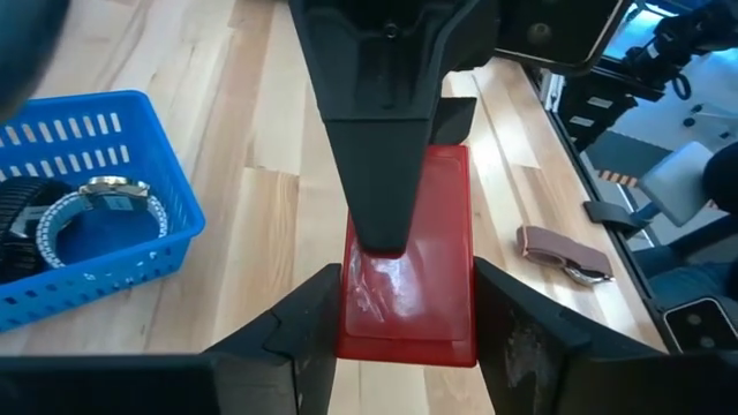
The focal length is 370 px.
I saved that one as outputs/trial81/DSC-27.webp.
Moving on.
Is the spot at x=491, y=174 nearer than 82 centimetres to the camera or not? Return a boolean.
True
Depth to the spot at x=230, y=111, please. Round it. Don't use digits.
Thirty-two centimetres.
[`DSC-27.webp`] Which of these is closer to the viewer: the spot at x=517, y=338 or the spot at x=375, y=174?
The spot at x=517, y=338.
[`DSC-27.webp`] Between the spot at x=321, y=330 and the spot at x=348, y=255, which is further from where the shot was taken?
The spot at x=348, y=255.
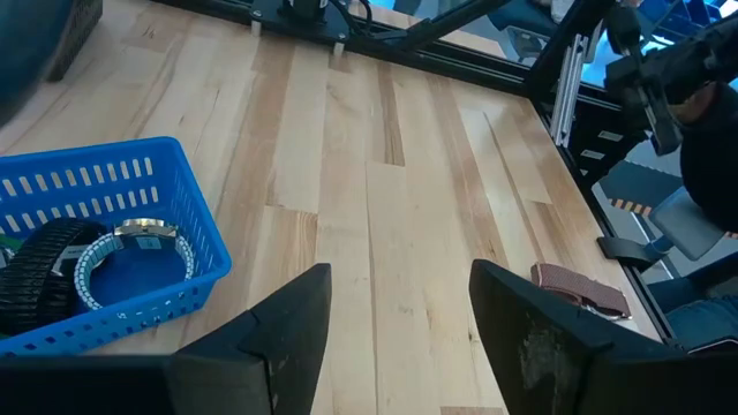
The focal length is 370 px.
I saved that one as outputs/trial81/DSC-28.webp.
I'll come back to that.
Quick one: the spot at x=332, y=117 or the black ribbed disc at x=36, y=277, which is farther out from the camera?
The spot at x=332, y=117.
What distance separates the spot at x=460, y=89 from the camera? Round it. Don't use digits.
Fifty-four centimetres.
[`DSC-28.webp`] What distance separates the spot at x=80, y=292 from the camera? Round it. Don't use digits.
Twenty centimetres.
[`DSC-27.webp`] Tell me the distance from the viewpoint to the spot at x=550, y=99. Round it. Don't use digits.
Fifty-one centimetres.
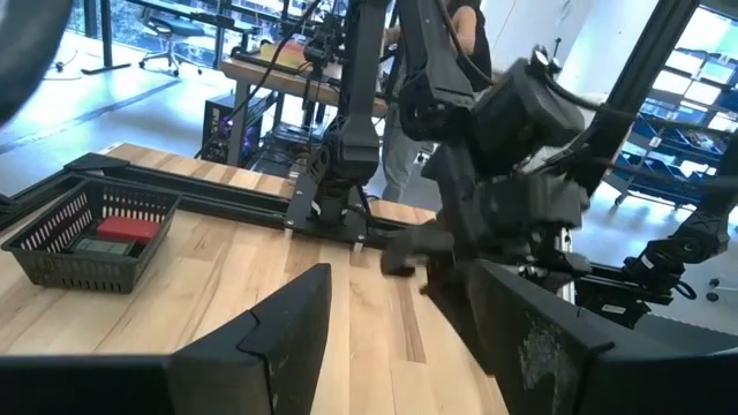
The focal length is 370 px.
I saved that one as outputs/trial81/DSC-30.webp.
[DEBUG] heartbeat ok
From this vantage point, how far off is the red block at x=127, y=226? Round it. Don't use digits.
Forty-six centimetres.
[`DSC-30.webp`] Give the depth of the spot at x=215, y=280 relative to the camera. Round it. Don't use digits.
Forty-four centimetres.
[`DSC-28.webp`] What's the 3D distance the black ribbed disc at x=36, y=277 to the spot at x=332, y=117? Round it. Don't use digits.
Twenty-nine centimetres.
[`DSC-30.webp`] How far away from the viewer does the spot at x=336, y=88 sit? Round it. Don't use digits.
One hundred sixty-nine centimetres.
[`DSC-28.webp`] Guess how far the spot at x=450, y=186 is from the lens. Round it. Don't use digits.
Thirty-nine centimetres.
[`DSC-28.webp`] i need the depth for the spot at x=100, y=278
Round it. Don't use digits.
Twenty-three centimetres.
